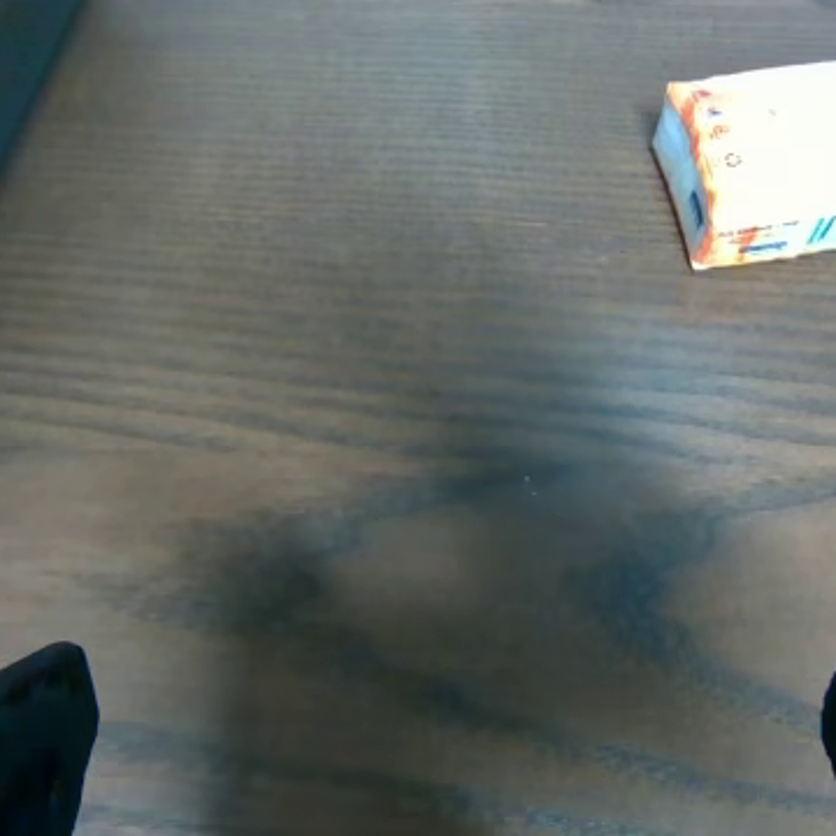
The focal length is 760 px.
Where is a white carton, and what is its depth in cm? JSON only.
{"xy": [802, 152], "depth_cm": 20.9}
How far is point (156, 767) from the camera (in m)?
0.17
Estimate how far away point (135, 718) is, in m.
0.18
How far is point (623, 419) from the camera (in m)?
0.21
